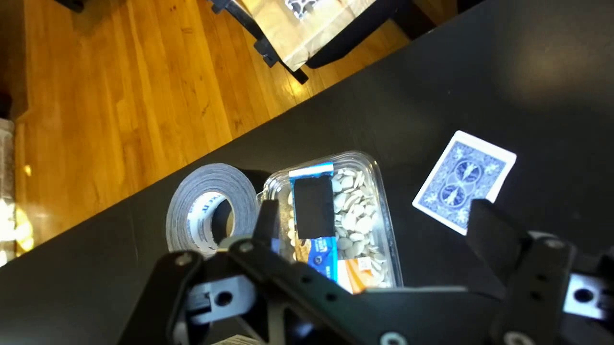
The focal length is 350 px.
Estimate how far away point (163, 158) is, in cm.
193.6
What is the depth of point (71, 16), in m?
2.702
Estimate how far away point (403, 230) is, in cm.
39.9
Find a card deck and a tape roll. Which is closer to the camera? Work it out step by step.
Card deck: at (462, 182), depth ≈ 38.0 cm
Tape roll: at (211, 206), depth ≈ 51.9 cm
Compare the depths: 38.0 < 51.9
Closer to the camera: card deck
